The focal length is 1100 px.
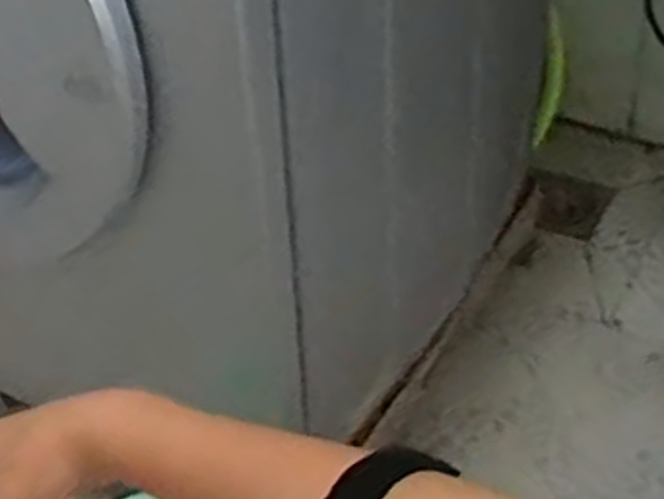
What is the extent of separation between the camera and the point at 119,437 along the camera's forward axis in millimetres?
457

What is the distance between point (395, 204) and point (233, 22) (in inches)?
13.01

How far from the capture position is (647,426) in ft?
3.524

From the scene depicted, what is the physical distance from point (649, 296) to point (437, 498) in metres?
0.906

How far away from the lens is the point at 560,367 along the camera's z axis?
114.8 centimetres

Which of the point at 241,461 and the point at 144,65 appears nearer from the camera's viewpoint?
the point at 241,461

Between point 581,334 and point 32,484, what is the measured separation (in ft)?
2.630

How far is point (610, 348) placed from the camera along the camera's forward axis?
1176 mm

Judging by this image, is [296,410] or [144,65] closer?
[144,65]

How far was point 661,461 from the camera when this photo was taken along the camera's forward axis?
3.432ft

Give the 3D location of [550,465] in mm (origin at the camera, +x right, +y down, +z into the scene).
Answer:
(211, 208, 1055)

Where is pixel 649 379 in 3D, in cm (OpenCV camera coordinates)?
(33.3, 13.7, 114.5)

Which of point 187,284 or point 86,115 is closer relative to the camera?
point 86,115

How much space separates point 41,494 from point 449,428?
641mm

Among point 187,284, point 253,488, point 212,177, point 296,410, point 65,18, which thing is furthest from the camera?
point 296,410

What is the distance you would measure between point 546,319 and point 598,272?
144mm

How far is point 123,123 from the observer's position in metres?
0.660

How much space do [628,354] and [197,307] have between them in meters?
0.561

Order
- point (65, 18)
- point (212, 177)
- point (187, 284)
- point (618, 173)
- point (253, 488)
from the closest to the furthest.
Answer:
point (253, 488) → point (65, 18) → point (212, 177) → point (187, 284) → point (618, 173)

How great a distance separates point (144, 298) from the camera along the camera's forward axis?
82.2 centimetres

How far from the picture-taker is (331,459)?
16.55 inches

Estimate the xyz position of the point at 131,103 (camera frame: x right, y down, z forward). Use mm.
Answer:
(-117, -85, 649)

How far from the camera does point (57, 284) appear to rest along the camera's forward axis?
86.3 cm
